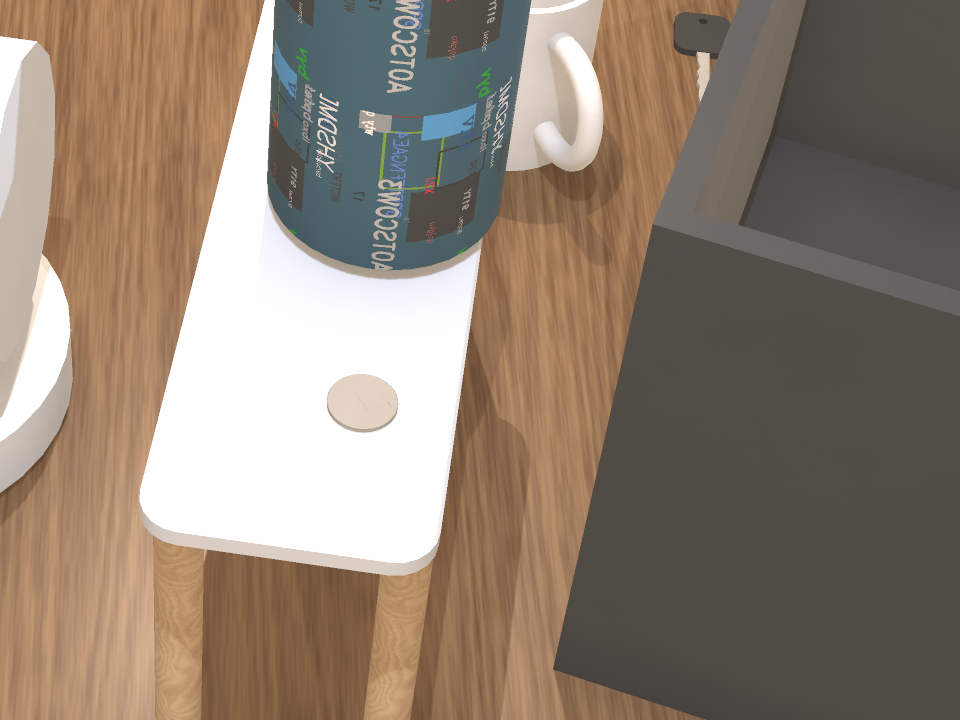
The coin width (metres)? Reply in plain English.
I'd estimate 0.020m.
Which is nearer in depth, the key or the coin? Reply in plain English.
Closer: the coin
